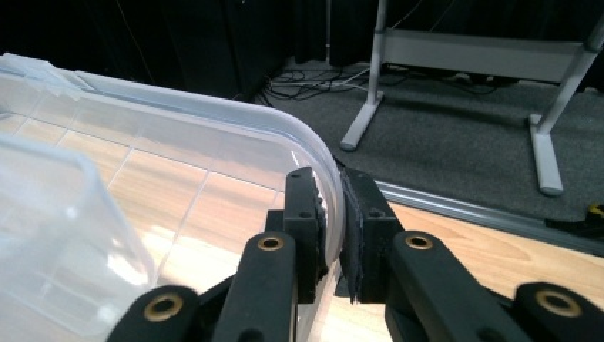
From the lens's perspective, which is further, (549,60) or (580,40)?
(580,40)

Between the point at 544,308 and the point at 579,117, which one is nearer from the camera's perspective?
the point at 544,308

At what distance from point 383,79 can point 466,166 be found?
77.6 centimetres

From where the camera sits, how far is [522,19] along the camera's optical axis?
1441 millimetres

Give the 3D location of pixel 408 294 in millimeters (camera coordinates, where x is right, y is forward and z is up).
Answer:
(22, 63, -25)

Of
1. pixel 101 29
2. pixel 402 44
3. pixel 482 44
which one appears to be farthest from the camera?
pixel 402 44

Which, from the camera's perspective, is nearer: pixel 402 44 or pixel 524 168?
pixel 524 168

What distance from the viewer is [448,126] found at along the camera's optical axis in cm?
147.1

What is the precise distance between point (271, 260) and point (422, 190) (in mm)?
1231

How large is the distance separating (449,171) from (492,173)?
0.166m

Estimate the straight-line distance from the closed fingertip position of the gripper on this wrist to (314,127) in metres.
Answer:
1.419

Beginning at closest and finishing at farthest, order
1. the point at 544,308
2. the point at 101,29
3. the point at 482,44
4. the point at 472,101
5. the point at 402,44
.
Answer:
the point at 544,308, the point at 101,29, the point at 482,44, the point at 402,44, the point at 472,101

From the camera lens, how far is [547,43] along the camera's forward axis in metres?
1.169

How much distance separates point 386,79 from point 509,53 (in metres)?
0.668

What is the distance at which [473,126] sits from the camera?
4.786 ft

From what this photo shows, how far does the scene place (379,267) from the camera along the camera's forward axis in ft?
0.257

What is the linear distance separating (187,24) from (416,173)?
1.140 metres

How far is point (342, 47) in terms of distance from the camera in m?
1.885

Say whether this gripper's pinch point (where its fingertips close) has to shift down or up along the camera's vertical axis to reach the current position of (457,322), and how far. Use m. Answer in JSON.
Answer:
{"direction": "down", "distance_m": 0.018}

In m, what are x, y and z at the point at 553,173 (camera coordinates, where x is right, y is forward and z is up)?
(0.960, 1.171, -0.008)

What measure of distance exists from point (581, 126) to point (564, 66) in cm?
40.0

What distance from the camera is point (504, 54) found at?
1.256 m

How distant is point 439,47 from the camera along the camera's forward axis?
134.5cm

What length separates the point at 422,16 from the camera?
4.928 ft

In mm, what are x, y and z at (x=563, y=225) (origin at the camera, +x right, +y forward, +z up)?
(877, 1029, -184)

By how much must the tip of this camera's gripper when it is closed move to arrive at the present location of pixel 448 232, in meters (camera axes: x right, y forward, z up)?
(0.123, 0.165, -0.049)

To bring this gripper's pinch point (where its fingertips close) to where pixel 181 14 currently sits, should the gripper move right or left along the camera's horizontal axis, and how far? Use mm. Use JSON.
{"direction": "left", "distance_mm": 504}
